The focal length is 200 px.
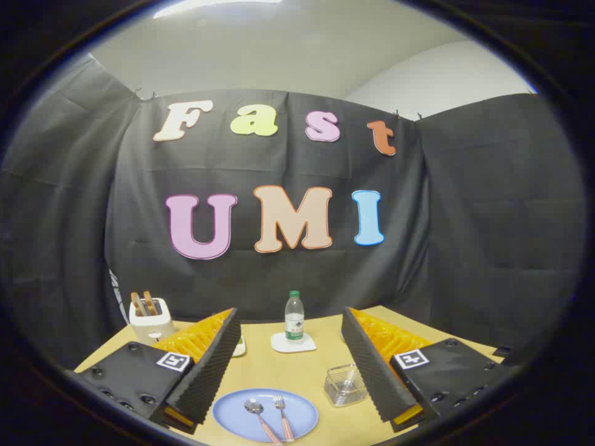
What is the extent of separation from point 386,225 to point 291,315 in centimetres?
71.3

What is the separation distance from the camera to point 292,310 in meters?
0.569

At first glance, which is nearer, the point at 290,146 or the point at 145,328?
the point at 145,328

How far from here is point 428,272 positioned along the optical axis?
38.32 inches

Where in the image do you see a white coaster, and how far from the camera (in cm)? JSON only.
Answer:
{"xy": [292, 344], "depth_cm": 54.8}

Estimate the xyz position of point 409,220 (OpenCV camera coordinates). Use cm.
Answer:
(60.6, -1.9, 98.4)

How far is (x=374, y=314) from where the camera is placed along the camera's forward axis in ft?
2.490

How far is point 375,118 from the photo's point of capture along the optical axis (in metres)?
1.094

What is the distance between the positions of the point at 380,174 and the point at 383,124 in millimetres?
469

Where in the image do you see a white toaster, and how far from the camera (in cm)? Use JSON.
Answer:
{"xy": [150, 322], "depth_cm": 35.1}

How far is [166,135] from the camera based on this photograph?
75.7 cm

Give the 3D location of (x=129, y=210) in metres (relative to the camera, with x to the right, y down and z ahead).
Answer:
(-0.749, -0.076, 0.674)

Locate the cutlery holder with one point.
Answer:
[345,385]

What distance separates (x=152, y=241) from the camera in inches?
27.45

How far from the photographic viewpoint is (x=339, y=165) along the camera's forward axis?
96.2cm

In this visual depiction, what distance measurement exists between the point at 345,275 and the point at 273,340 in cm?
47.2

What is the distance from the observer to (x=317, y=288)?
856 millimetres

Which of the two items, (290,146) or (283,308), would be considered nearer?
(283,308)

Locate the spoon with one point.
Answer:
[256, 409]

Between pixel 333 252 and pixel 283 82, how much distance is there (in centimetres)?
259.0

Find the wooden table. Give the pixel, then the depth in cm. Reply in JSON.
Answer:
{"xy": [290, 371], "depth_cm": 40.2}

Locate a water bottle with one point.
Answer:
(294,316)

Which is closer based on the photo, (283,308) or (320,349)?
(320,349)
